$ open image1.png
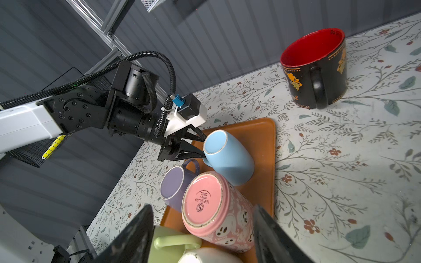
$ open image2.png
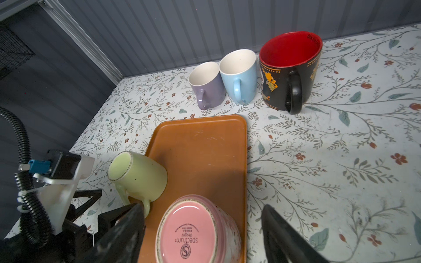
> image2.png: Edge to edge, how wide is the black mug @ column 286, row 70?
Roughly 0.104 m.
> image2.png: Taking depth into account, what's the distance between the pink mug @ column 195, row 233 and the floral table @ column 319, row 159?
The distance is about 0.243 m.
